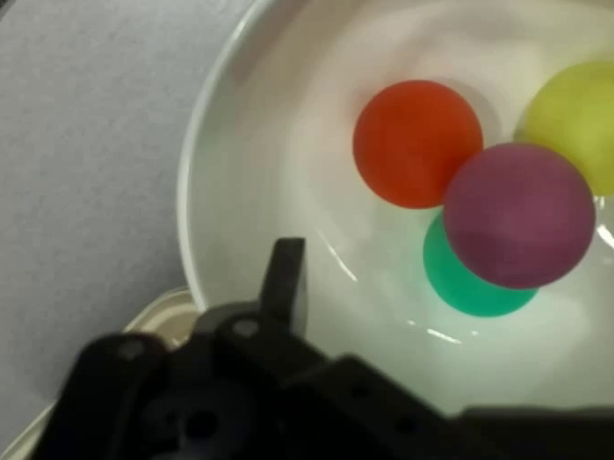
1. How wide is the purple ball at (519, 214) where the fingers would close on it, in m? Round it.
0.04 m
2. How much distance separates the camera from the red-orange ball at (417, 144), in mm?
201 mm
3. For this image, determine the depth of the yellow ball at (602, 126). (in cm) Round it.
19 cm
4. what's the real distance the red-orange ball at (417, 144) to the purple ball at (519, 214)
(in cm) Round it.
4 cm
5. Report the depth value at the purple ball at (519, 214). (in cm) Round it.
18 cm
